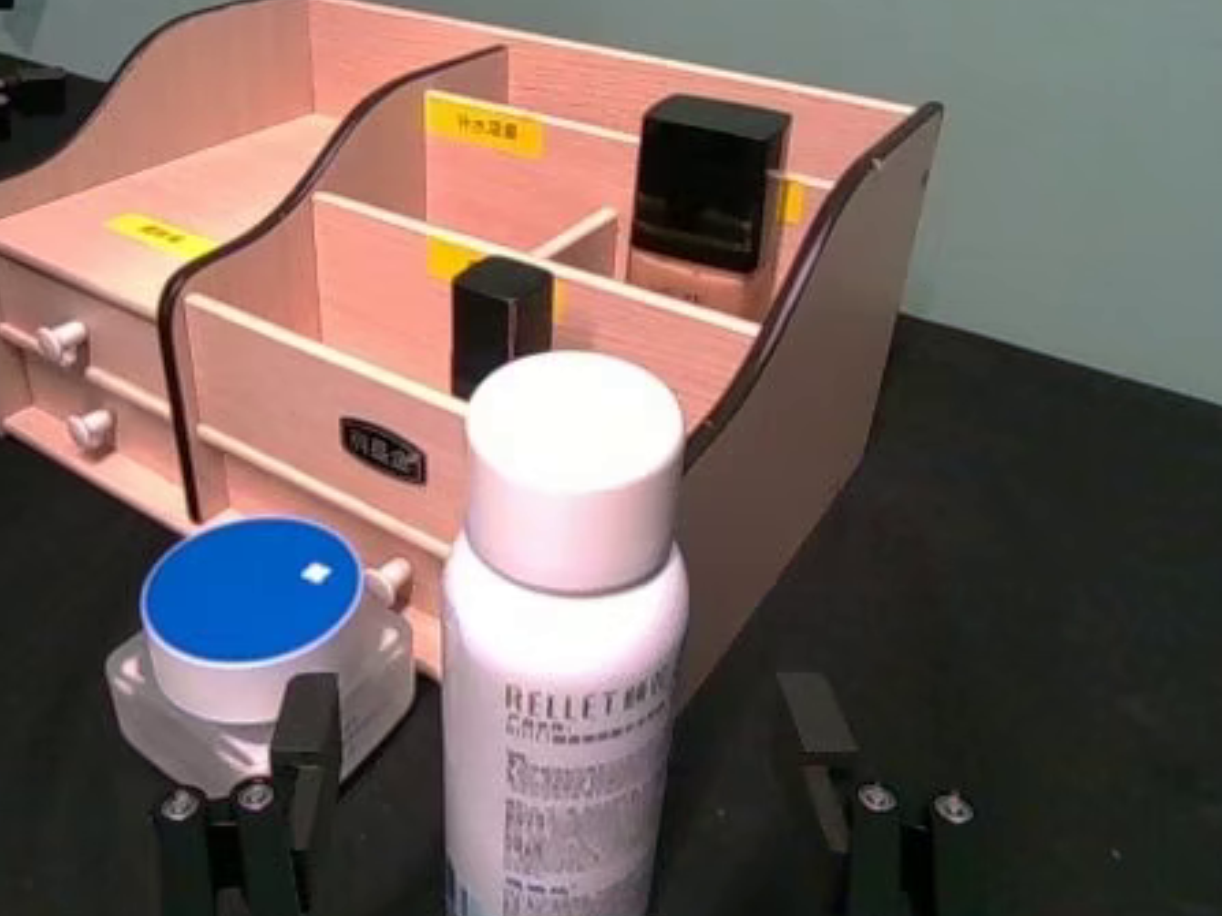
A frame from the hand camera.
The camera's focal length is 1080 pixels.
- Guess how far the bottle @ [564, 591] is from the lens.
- 16.9 cm.
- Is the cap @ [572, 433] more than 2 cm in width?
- Yes.
